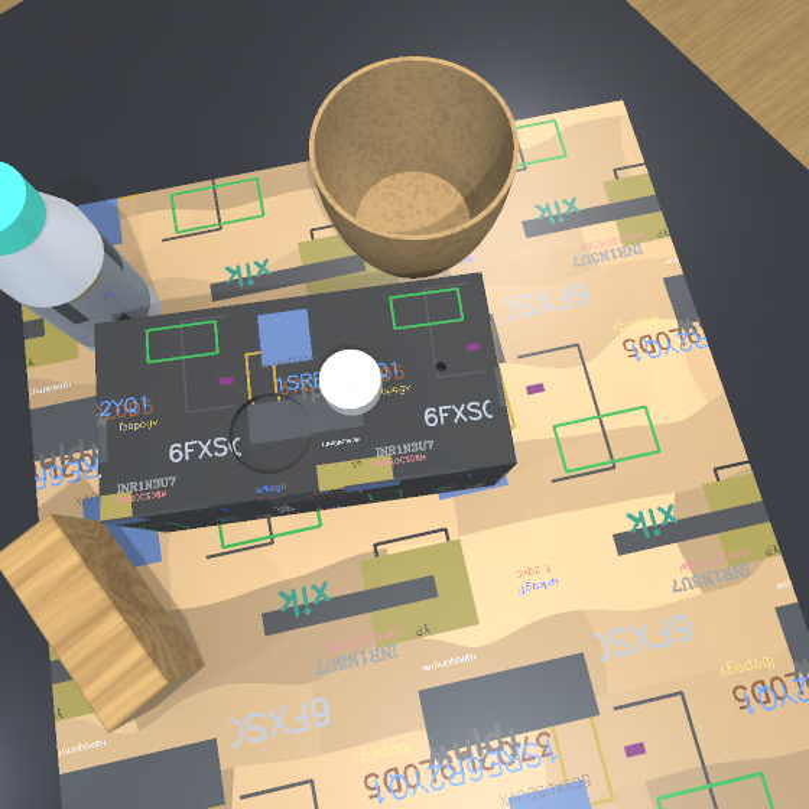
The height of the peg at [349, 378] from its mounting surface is 0.010 meters.
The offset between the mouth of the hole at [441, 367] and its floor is 0.008 meters.
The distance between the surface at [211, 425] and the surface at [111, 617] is 0.083 meters.
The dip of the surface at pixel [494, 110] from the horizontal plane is 87°.
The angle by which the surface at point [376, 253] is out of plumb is 7°.
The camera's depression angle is 76°.
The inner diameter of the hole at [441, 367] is 0.004 meters.
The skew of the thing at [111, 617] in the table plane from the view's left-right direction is 50°.
